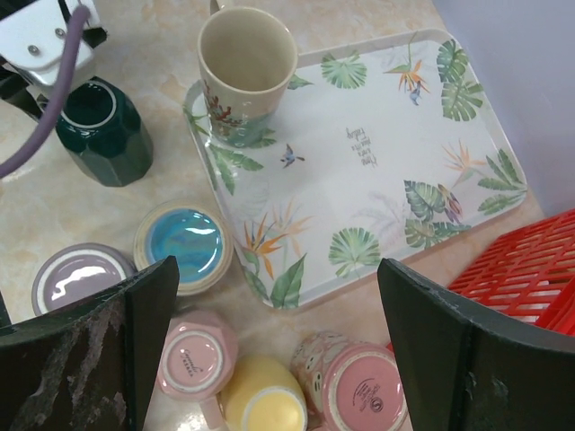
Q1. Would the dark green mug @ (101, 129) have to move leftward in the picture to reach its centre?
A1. No.

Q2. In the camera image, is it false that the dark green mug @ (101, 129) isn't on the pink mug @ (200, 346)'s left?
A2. Yes.

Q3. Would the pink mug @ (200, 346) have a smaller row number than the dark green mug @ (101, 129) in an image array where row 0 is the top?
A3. No.

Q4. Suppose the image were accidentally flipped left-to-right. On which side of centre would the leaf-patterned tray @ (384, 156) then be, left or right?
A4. Left.

